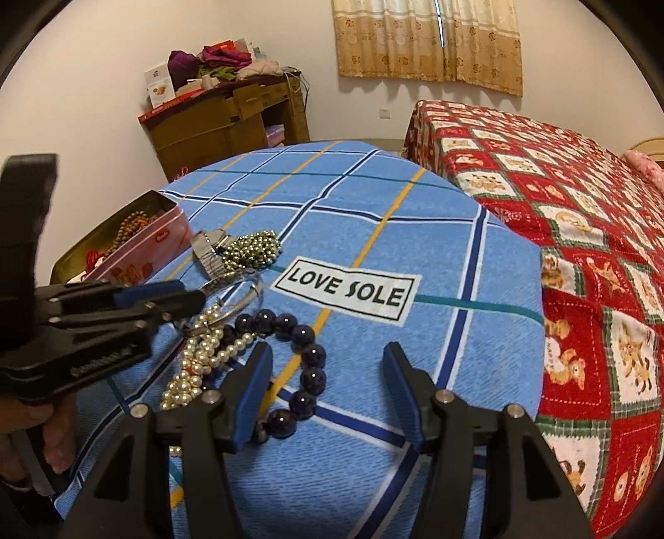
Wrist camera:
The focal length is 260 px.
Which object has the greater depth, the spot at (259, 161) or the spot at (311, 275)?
the spot at (259, 161)
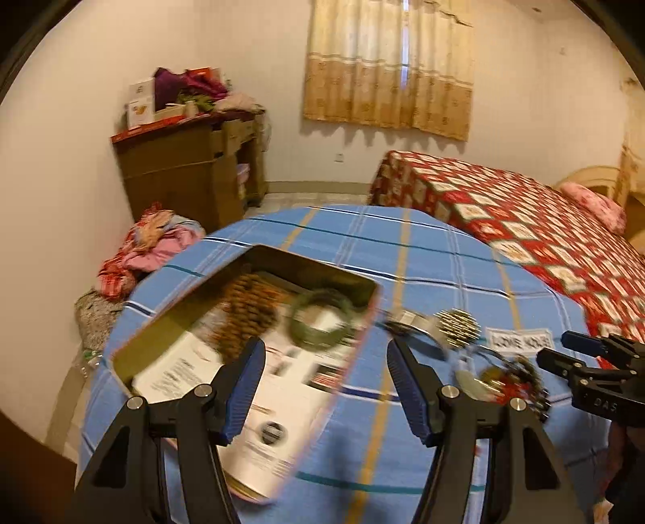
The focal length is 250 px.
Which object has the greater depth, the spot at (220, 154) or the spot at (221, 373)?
the spot at (220, 154)
